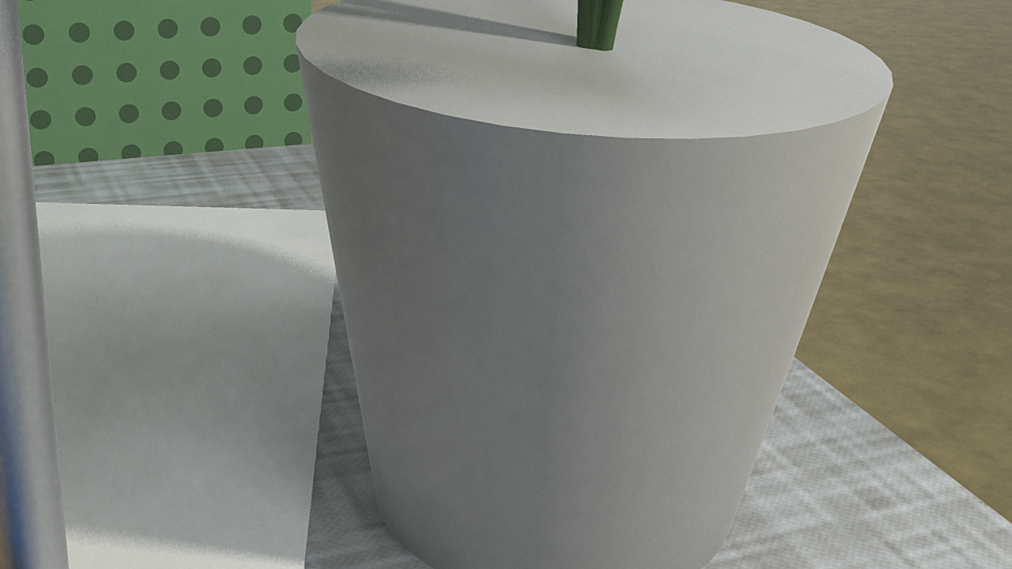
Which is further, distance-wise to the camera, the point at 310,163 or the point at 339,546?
the point at 310,163

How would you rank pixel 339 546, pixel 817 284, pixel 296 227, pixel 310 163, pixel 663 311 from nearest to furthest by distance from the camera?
1. pixel 663 311
2. pixel 817 284
3. pixel 339 546
4. pixel 296 227
5. pixel 310 163

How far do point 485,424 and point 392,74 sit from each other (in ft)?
0.22

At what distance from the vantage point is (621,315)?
23.2 cm

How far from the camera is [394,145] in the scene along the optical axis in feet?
0.75

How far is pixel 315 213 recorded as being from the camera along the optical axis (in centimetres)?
44.7

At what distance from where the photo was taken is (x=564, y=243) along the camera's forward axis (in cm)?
22.4

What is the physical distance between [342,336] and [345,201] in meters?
0.13

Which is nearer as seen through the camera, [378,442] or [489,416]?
[489,416]

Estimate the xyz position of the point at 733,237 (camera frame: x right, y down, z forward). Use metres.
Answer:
(0.038, -0.008, 0.229)

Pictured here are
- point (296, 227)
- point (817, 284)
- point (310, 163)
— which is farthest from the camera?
point (310, 163)

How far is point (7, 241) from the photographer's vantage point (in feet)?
0.65

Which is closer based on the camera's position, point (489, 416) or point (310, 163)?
point (489, 416)

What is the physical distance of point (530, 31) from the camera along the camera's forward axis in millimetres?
272

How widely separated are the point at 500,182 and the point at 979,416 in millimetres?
2026

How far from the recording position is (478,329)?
239 millimetres

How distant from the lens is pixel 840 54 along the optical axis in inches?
10.59

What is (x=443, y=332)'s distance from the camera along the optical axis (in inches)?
9.56

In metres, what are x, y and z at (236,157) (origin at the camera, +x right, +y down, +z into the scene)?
(-0.099, -0.047, 0.498)

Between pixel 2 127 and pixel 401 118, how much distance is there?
0.206ft

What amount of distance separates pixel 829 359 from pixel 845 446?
1967 millimetres

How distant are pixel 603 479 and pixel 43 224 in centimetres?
24.5

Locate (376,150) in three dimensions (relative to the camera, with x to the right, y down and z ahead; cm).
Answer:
(-2.2, -2.3, 23.2)
